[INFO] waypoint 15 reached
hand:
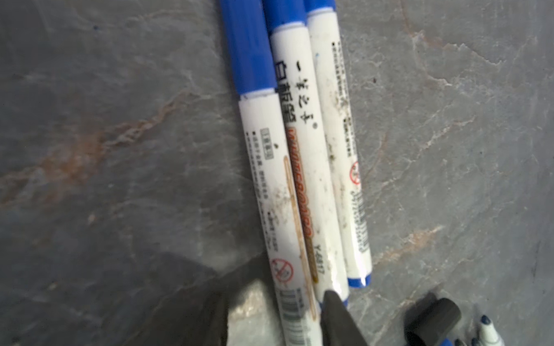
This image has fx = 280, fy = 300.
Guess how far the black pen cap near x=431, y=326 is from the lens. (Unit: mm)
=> 158 millimetres
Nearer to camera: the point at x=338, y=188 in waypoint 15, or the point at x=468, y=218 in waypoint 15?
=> the point at x=338, y=188 in waypoint 15
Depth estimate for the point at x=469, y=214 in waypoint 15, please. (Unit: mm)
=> 188 millimetres
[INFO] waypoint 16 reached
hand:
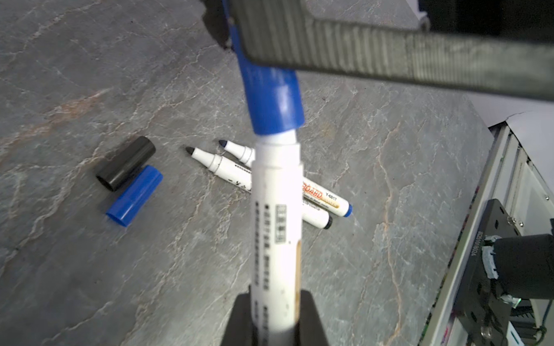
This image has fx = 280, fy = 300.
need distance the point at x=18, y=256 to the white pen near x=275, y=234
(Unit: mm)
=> 148 millimetres
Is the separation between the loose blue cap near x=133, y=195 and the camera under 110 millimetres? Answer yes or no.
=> no
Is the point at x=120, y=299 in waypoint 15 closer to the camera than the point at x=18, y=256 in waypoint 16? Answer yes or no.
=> yes
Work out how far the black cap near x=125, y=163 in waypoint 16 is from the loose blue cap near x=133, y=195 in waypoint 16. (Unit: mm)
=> 18 millimetres
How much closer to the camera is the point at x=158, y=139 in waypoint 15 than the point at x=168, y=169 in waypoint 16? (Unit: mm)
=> 100 millimetres
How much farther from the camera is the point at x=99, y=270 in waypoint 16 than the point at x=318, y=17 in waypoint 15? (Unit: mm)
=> 59 millimetres
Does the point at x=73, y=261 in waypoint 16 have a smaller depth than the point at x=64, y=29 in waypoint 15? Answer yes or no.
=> no
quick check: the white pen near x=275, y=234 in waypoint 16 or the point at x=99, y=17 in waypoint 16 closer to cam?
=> the white pen near x=275, y=234 in waypoint 16
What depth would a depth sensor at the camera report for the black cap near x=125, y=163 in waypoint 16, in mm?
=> 160 millimetres
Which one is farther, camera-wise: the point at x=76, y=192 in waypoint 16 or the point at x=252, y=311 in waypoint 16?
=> the point at x=76, y=192 in waypoint 16
